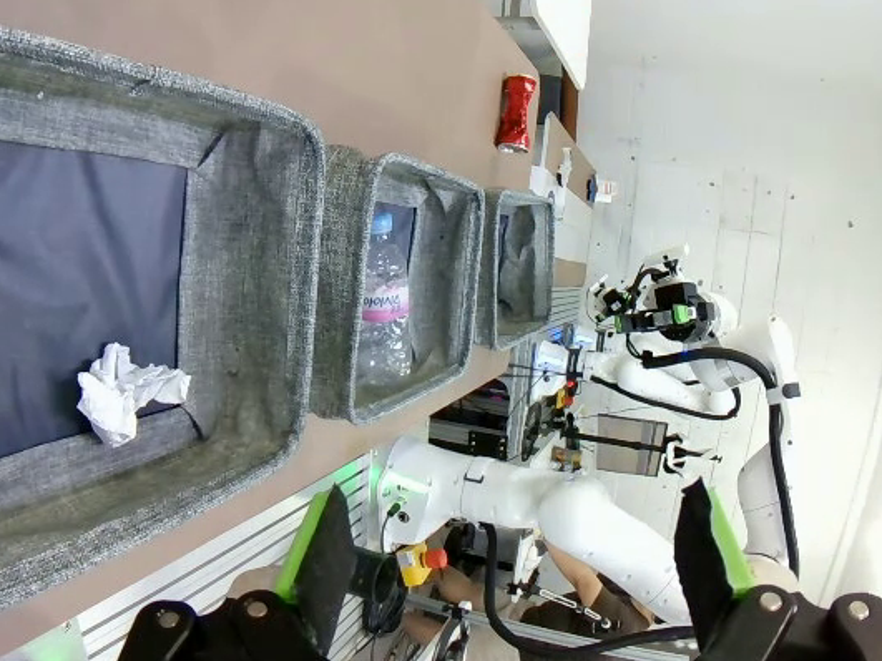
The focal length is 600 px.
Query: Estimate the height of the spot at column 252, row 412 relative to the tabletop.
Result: 40 millimeters
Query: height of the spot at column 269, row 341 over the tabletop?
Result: 51 millimeters
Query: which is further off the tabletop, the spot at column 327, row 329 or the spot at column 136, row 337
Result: the spot at column 327, row 329
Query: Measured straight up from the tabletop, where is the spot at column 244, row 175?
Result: 26 millimeters
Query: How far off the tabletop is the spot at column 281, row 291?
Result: 61 millimeters
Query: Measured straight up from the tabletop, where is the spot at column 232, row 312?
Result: 16 millimeters
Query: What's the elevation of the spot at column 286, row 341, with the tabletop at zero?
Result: 66 millimeters
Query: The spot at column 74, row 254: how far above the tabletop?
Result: 0 millimeters
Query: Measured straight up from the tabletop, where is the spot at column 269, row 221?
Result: 48 millimeters
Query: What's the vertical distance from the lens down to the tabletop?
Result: 300 millimeters
